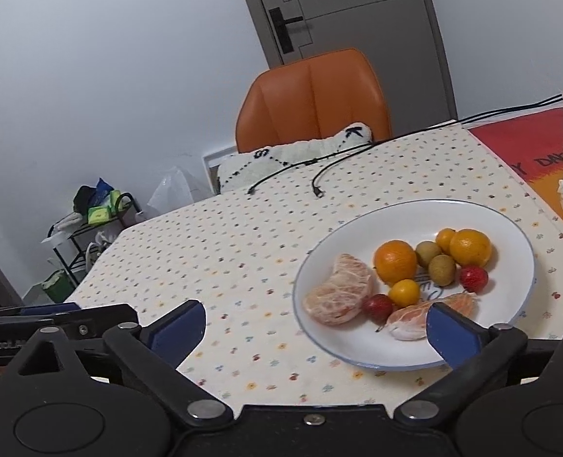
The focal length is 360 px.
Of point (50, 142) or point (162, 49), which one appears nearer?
point (162, 49)

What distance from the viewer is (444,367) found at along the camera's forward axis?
23.3 centimetres

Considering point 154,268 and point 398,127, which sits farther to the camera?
point 398,127

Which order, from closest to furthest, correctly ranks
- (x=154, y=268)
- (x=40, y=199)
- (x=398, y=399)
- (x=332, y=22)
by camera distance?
(x=398, y=399) → (x=154, y=268) → (x=332, y=22) → (x=40, y=199)

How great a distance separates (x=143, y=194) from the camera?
2.038 m

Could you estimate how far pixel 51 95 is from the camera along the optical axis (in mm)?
1739

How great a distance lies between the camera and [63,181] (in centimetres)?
200.7

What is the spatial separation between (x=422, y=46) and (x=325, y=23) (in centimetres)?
50.2

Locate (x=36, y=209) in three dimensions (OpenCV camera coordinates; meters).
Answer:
(-1.711, -0.118, 2.112)

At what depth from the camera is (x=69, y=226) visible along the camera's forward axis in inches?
75.74

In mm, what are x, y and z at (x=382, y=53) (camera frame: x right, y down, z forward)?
(486, -867, 1605)

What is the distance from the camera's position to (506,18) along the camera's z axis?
90.1 cm

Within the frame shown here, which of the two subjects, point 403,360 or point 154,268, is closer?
point 403,360

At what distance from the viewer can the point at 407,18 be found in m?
1.504

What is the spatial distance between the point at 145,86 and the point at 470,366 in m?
1.993

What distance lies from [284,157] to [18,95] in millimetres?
1940

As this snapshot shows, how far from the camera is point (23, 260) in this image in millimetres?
2335

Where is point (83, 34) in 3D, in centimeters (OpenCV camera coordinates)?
(-112.3, -104.5, 157.7)

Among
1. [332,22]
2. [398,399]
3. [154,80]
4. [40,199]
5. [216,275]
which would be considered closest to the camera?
[398,399]

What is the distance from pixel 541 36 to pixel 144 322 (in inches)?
47.07

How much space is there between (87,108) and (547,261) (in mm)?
2159

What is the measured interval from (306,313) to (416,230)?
0.147m

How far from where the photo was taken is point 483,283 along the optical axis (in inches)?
10.15
